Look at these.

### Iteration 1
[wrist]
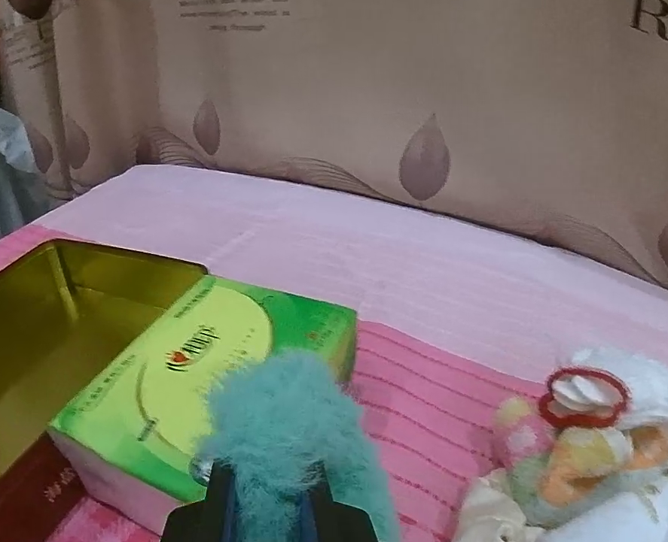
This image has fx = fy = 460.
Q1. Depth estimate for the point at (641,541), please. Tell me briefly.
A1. About 13.1 cm.

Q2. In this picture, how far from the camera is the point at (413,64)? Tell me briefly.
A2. Roughly 43.2 cm.

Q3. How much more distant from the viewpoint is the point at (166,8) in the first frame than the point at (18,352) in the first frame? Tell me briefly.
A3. Approximately 22.3 cm.


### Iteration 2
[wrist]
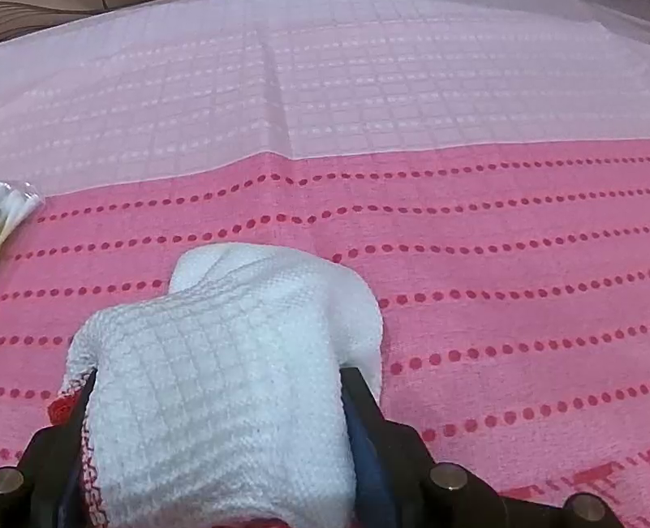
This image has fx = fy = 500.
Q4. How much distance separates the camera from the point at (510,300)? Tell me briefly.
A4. Estimated at 15.0 cm.


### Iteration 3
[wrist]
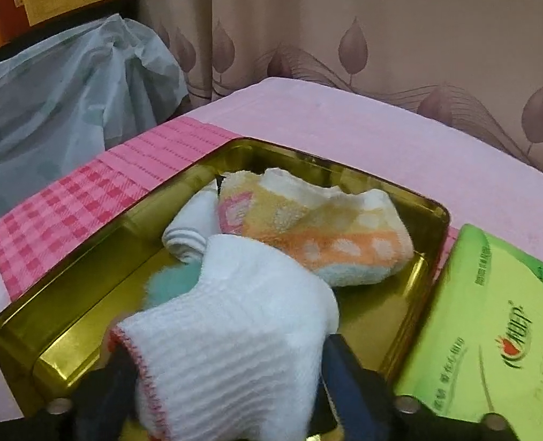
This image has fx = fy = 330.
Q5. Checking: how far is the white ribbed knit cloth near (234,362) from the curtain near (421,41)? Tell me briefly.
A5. Straight line: 44.5 cm.


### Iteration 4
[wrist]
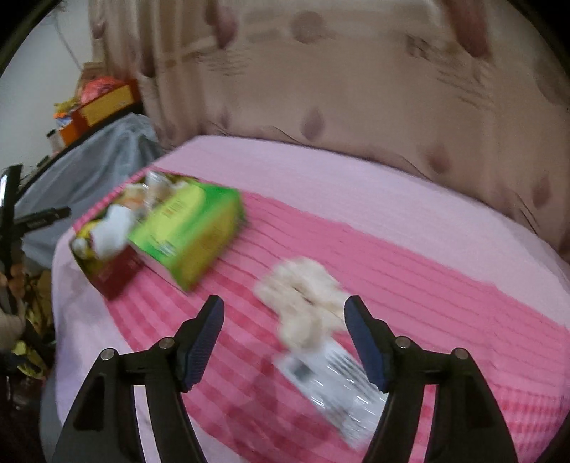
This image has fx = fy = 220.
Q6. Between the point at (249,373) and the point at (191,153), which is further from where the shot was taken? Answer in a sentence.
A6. That would be the point at (191,153).

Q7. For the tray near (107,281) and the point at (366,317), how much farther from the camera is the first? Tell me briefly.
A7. Estimated 12.3 cm.

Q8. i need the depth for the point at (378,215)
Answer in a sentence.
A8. The camera is 30.5 cm from the point at (378,215).

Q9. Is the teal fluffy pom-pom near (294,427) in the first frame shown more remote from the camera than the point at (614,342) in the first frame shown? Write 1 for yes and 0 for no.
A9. 0

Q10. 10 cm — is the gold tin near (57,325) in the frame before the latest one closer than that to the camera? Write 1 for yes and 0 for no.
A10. 0

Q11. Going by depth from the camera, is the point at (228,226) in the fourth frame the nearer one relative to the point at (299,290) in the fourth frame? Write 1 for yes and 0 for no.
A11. 0

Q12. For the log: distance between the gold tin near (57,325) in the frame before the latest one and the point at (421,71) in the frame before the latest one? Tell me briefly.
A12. Looks like 48.5 cm.

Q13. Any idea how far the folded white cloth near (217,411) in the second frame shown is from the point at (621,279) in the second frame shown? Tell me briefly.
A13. Approximately 14.2 cm.

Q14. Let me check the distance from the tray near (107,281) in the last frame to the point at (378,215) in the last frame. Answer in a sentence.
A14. The distance is about 39.2 cm.

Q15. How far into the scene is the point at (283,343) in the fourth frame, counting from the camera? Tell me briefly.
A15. 17.4 cm, roughly.

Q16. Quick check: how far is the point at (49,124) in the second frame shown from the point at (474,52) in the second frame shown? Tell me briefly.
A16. approx 23.0 cm

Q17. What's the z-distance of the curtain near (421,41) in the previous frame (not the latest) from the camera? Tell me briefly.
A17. Around 36.1 cm.

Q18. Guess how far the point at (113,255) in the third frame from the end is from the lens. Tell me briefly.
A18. About 16.5 cm from the camera.

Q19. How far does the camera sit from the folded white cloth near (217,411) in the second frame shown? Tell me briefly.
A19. Around 9.0 cm.

